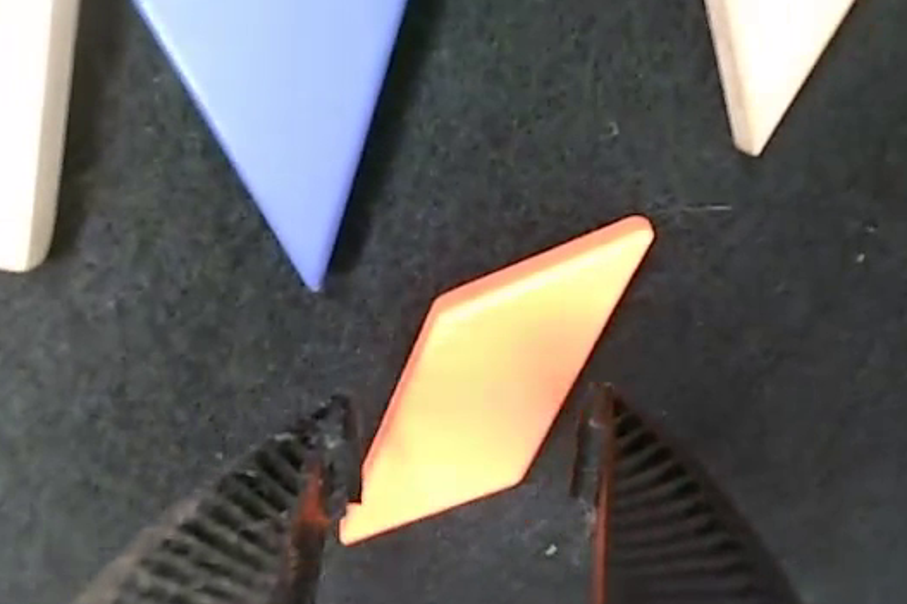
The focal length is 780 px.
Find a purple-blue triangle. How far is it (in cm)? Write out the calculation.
Position in the image: (277, 21)
Opposite edges: (159, 38), (375, 103)
Apparent size = sqrt((375 - 159)^2 + (103 - 38)^2) = 226 px
Physical size: about 3.0 cm
Distance from the camera = focal length * physical size / apparent size = 780 * 3.0 / 226 = 10.4 cm
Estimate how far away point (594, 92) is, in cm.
11.8
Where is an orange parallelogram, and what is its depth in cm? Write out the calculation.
Position in the image: (503, 348)
Opposite edges: (418, 339), (555, 414)
Apparent size = sqrt((555 - 418)^2 + (414 - 339)^2) = 156 px
Physical size: about 2.8 cm
Distance from the camera = focal length * physical size / apparent size = 780 * 2.8 / 156 = 14.0 cm
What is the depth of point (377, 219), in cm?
12.4
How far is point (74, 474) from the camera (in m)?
0.141
